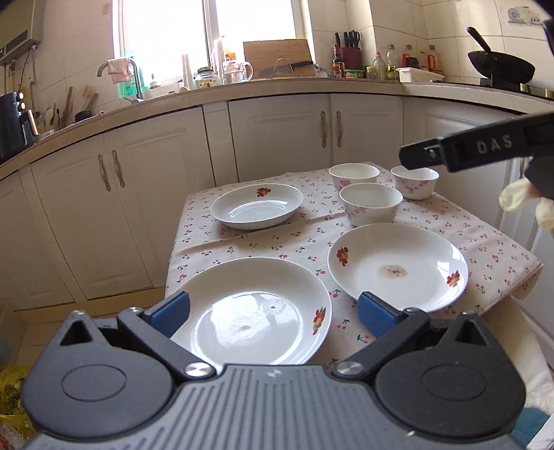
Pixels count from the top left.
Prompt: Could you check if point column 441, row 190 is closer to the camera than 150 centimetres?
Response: yes

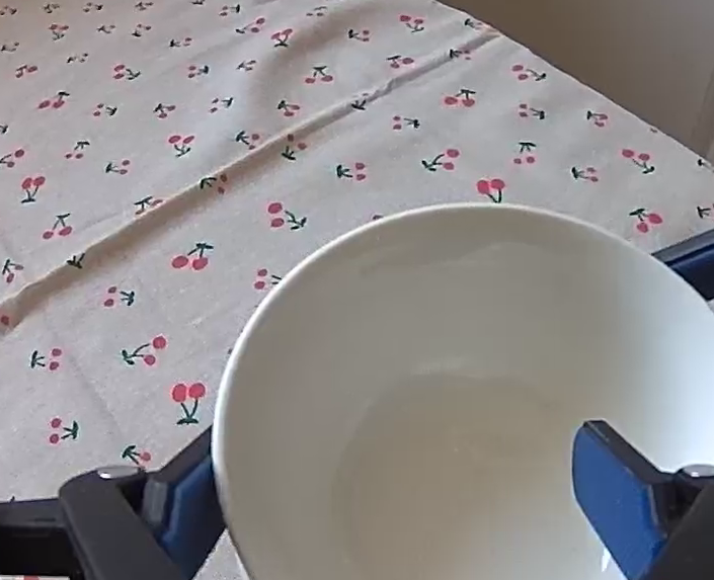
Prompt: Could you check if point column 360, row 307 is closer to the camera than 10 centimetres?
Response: no

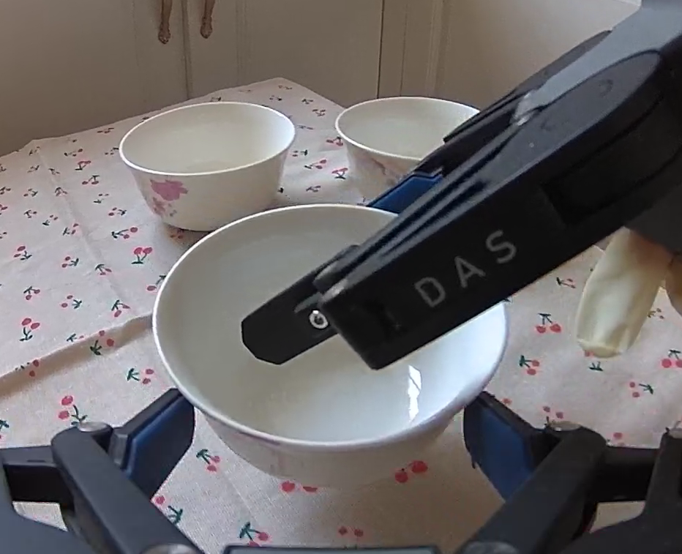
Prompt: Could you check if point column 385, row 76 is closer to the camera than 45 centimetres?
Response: no

